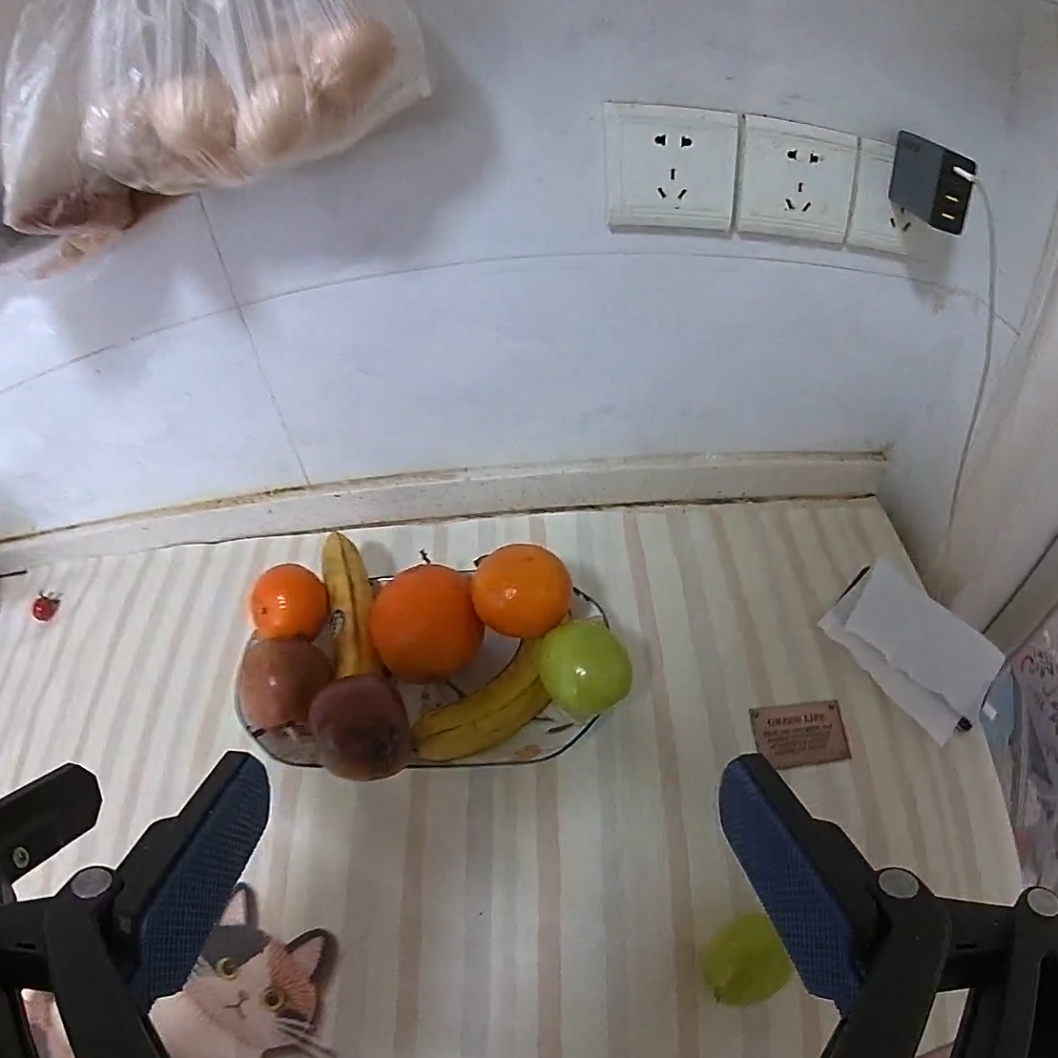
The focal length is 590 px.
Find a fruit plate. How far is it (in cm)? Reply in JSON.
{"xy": [562, 742], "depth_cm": 37.7}
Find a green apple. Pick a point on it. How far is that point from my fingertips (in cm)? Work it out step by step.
Where the fingertips would meet: pixel (494, 759), depth ≈ 12.9 cm
Green apple: pixel (585, 667), depth ≈ 34.5 cm
Ahead = object depth − fingertip depth = 34.5 − 12.9 = 21.6 cm
Right of the fingertips ≈ 5.6 cm
Down from the fingertips ≈ 0.5 cm
Total distance = √(ahead² + right² + down²) = √(21.6² + 5.6² + 0.5²) = 22.3 cm
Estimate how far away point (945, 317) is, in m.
0.343
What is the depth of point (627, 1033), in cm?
27.0
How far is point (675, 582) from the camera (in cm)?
46.3
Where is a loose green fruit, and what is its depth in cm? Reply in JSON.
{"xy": [745, 957], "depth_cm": 26.0}
